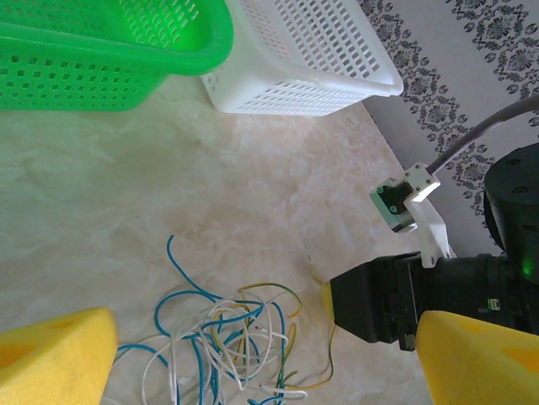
Can you confirm the green basket seen at x=101, y=76 lies to the right of the end effector?
Options: No | Yes
Answer: No
Which side of the fingers is the white basket seen at x=312, y=76 on, and how far over?
Options: left 36 mm | right 36 mm
Answer: right 36 mm
Along the gripper frame's vertical axis, how far is the white basket seen at x=312, y=76 from where the gripper points?
Options: down 48 mm | up 48 mm
Answer: up 48 mm
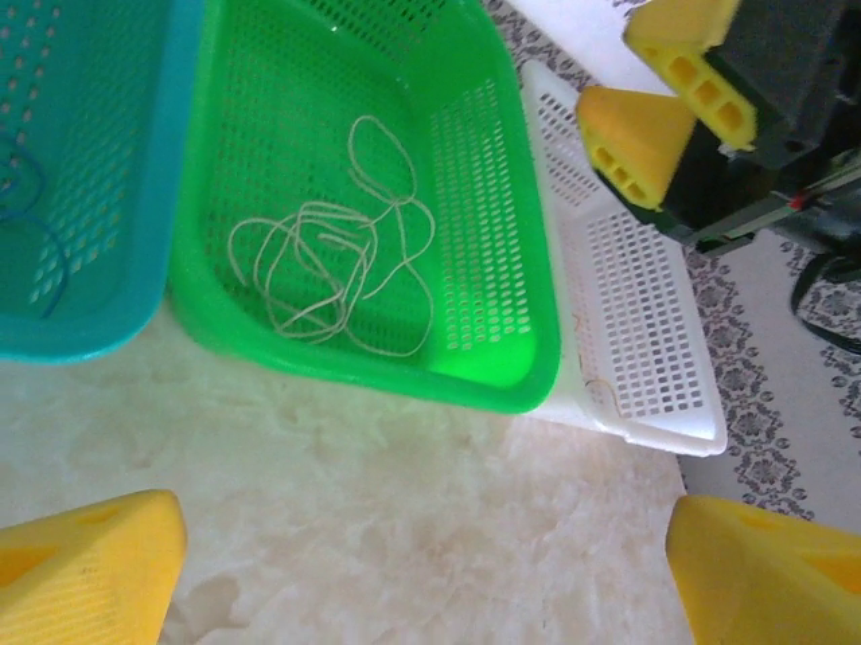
Can you confirm the green basket seen at x=511, y=390 lies to the right of the end effector?
Options: Yes | No
Answer: Yes
Which side of the fingers is the teal basket seen at x=121, y=329 on, and how far over?
Options: left 99 mm | right 99 mm
Answer: left 99 mm
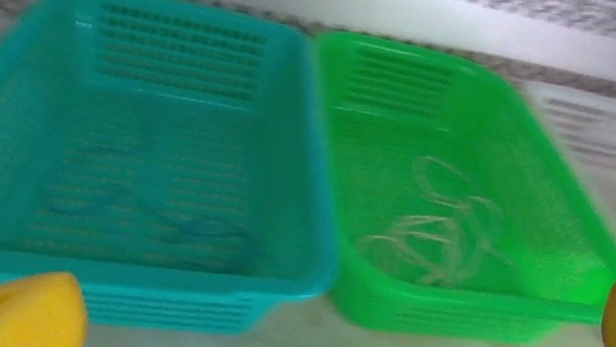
Can you confirm the teal basket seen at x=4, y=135 lies to the right of the end effector?
Options: No | Yes
Answer: No
